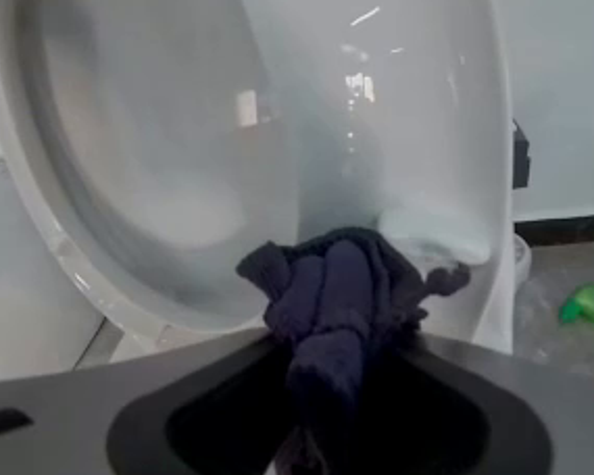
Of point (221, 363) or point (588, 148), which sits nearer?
point (221, 363)

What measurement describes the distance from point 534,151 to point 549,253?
27.8cm

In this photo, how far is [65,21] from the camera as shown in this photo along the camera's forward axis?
157mm

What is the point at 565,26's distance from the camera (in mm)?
272

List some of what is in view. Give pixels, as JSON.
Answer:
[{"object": "dark cloth", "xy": [338, 294]}, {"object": "raised toilet seat", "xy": [459, 34]}]

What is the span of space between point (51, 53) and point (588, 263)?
2.920 ft

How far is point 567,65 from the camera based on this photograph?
0.312 m

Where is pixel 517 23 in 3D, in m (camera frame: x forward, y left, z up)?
(0.298, -0.297, 0.278)

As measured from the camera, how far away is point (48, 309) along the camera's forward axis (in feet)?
2.601

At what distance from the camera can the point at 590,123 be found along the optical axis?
36.2 cm

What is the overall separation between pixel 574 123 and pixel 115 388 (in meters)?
0.613

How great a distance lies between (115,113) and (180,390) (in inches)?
7.87

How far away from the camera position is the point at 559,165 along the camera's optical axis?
43.9 cm

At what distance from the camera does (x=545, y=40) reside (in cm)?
30.0

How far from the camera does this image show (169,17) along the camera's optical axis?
0.484ft

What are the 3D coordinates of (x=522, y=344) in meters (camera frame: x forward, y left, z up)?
(0.511, -0.415, -0.221)
